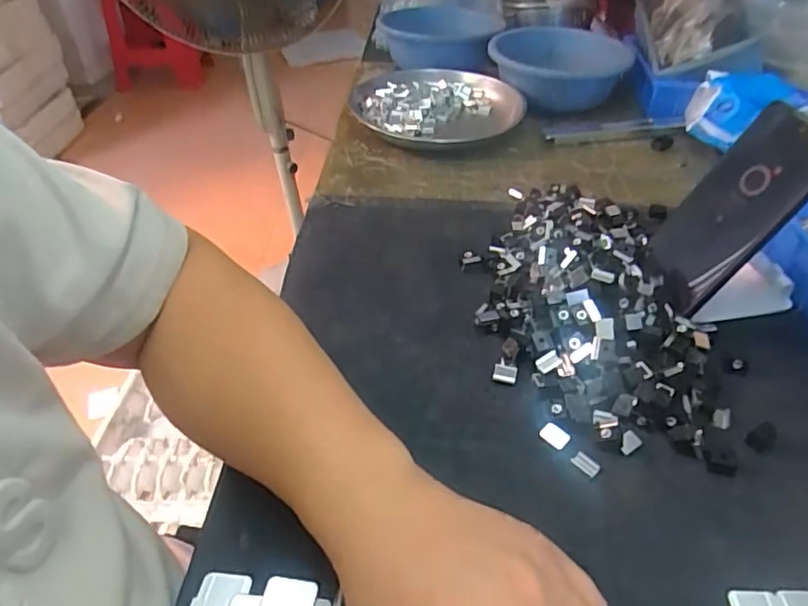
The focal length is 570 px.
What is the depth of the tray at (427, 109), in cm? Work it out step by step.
Endpoints: (348, 107), (527, 107)
Actual span: about 23.8 cm
Span in the image = 527 - 348 = 179 px
Depth = focal length * actual span / span in the image = 570 * 23.8 / 179 = 75.8 cm
